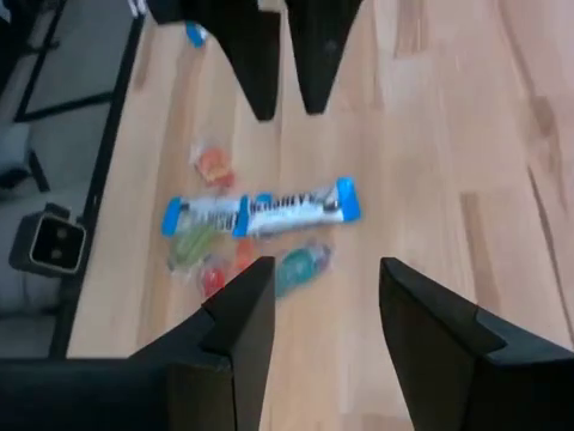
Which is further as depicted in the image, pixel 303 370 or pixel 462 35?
pixel 462 35

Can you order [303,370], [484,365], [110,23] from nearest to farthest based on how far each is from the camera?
[484,365] < [303,370] < [110,23]

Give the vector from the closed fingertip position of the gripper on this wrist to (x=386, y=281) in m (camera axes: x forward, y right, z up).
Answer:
(-0.013, 0.011, 0.001)

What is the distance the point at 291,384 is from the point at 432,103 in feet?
0.73

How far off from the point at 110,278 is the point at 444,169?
11.18 inches

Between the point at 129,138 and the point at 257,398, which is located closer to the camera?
the point at 257,398

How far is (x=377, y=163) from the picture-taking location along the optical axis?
0.29 m

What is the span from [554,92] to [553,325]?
6.12 inches

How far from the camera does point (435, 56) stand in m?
0.30

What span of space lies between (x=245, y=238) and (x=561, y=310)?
0.663 ft

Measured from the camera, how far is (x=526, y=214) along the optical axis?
0.770 feet

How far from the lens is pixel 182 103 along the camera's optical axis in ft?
1.28

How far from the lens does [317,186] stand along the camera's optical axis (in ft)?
0.98

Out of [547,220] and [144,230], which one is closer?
[547,220]

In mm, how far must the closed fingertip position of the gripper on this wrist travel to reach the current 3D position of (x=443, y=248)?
162

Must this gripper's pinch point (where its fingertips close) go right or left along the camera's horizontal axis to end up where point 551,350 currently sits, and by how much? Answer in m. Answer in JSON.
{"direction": "right", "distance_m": 0.028}

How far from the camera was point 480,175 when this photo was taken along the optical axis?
10.03 inches

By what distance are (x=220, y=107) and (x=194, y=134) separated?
1.42 inches

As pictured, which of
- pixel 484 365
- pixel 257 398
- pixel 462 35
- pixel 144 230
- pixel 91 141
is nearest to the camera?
pixel 484 365

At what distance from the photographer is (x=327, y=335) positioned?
0.25 m

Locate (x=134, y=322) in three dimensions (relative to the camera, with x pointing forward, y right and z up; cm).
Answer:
(31.3, -12.1, -8.5)

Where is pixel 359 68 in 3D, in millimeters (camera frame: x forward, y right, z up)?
(326, 61, 124)

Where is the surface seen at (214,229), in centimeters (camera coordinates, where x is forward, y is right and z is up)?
(30.8, -5.6, -1.1)

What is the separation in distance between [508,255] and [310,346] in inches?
5.35

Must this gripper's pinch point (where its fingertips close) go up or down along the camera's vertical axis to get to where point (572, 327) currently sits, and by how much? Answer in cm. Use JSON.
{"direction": "down", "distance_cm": 4.3}

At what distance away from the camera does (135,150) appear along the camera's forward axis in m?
0.39

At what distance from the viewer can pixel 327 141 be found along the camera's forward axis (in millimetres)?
311
